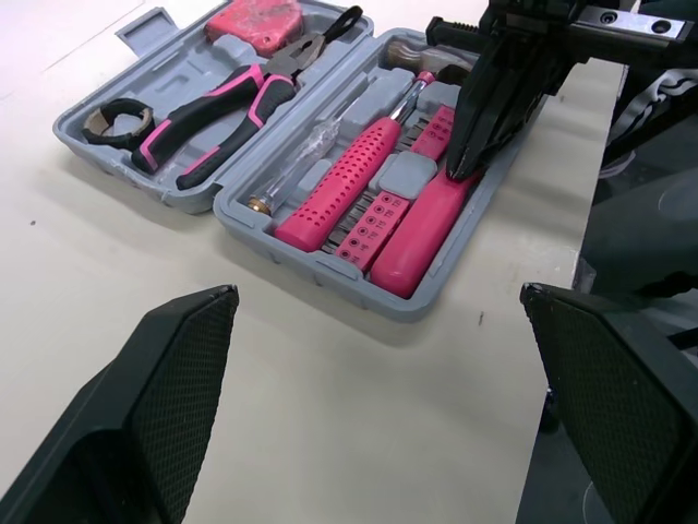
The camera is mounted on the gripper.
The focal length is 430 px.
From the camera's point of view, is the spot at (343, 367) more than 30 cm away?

nope

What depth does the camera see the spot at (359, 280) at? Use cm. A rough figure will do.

approximately 18 cm

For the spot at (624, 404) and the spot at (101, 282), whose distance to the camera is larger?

the spot at (101, 282)

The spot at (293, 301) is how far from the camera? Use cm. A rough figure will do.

approximately 20 cm

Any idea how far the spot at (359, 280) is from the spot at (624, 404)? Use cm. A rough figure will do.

approximately 12 cm

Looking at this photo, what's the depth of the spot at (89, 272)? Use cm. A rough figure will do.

approximately 22 cm

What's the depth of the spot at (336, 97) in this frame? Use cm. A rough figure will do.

approximately 26 cm

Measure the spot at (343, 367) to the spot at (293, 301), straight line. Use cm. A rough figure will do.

approximately 4 cm

